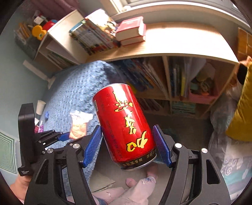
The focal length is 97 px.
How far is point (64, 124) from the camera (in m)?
0.298
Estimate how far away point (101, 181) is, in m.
0.697
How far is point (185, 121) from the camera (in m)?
0.787
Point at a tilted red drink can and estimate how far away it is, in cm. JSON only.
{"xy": [124, 124], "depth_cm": 10.1}
